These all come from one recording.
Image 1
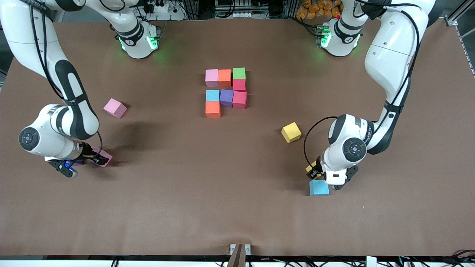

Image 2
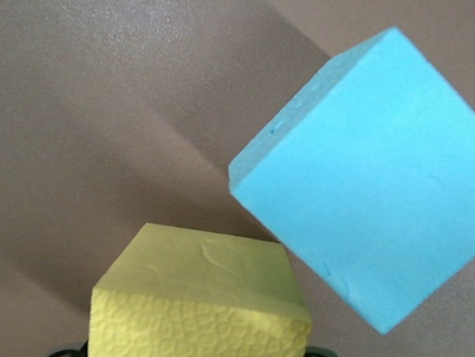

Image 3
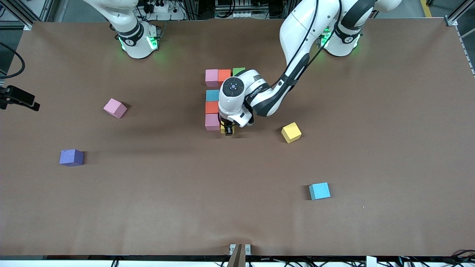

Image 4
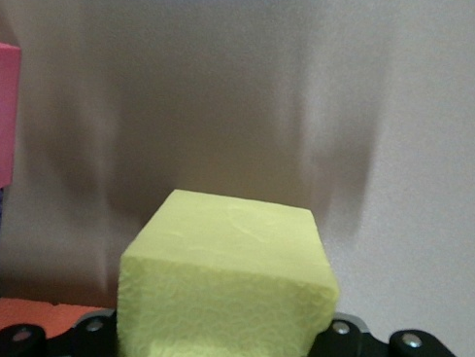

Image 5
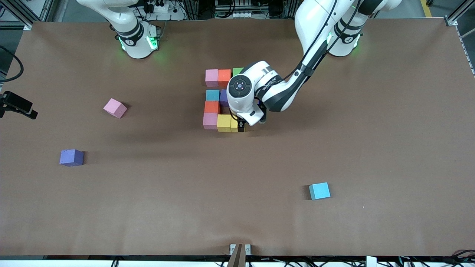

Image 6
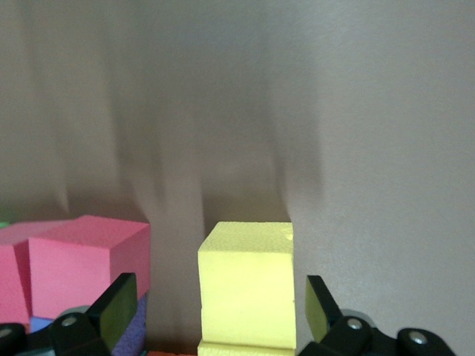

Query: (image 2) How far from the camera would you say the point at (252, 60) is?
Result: The depth is 152 millimetres.
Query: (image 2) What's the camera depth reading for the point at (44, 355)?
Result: Around 170 millimetres.
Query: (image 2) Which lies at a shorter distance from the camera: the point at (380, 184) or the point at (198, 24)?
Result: The point at (380, 184) is the nearer one.
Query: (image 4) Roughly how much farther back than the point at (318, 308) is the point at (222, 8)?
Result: The point at (222, 8) is 35 millimetres farther back.
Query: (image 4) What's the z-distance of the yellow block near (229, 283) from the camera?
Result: I'd say 102 millimetres.
